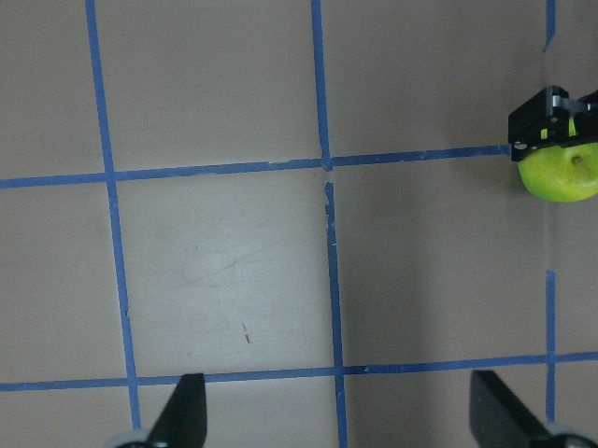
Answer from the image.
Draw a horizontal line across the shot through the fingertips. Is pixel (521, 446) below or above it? below
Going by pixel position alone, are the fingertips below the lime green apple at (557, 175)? yes
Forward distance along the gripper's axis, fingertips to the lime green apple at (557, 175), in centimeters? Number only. 25.5
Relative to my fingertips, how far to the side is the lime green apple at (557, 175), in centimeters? right by 22.4
